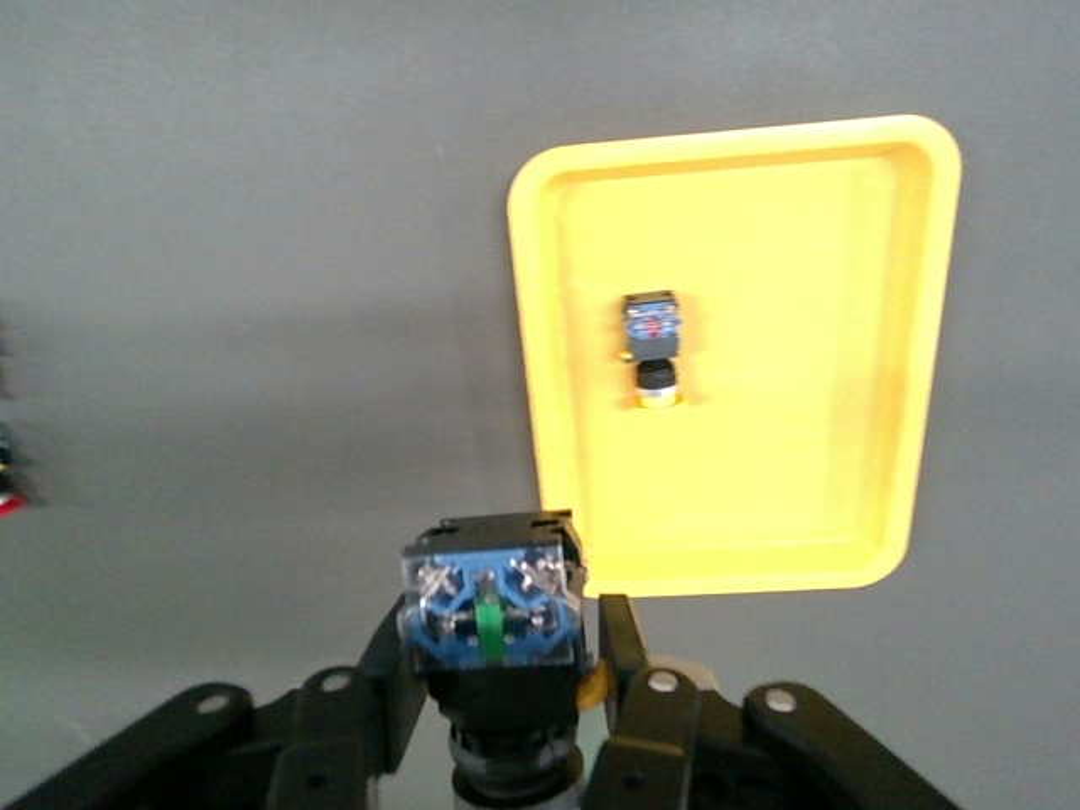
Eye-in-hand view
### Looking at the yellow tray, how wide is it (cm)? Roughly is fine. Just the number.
27

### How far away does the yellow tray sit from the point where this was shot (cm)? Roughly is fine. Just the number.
42

